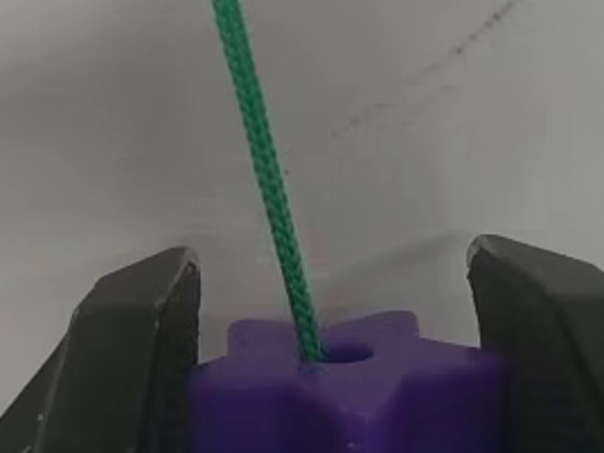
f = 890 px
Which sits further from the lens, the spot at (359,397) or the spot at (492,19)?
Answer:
spot at (492,19)
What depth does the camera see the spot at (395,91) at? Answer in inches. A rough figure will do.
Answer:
4
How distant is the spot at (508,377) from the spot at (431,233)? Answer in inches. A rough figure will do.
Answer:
1
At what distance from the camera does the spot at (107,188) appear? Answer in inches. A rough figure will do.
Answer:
4
